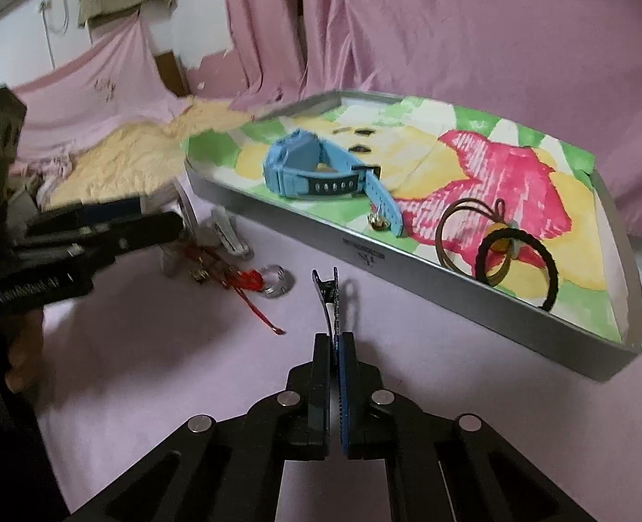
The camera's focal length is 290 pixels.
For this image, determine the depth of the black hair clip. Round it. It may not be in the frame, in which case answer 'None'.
15 cm
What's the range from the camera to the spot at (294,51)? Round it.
109 cm
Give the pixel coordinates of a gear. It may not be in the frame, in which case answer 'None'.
None
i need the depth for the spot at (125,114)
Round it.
151 cm
